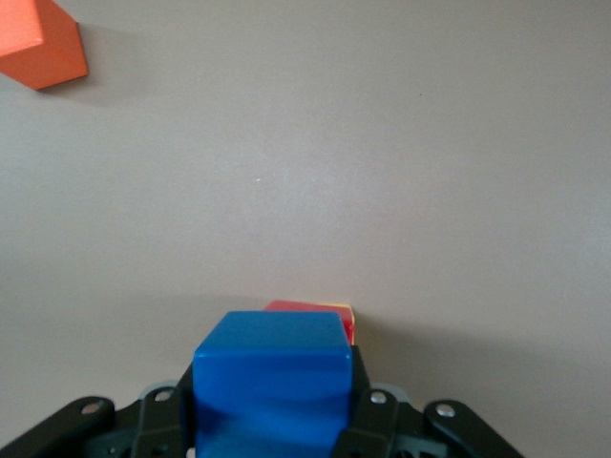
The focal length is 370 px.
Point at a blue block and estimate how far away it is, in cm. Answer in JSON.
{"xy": [272, 371], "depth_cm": 12.2}
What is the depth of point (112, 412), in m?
0.109
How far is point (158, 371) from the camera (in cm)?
28.1
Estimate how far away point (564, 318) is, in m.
0.264
